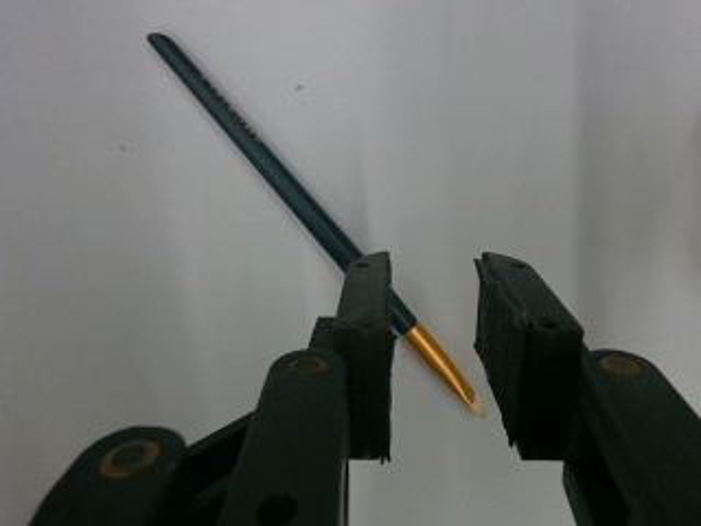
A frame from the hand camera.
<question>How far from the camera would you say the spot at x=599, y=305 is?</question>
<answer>15.7 centimeters</answer>
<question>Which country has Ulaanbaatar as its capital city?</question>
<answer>Mongolia</answer>
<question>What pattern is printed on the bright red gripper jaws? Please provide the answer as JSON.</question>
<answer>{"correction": "The gripper jaws are not bright red; they are black, and no printed pattern is visible on them."}</answer>
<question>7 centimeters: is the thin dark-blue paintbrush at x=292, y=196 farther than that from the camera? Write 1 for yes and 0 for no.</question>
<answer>1</answer>
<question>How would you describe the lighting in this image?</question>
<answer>The lighting is soft and rather dim, giving the pale surface a greyish appearance.</answer>
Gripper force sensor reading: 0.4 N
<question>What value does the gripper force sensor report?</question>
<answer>0.4 N</answer>
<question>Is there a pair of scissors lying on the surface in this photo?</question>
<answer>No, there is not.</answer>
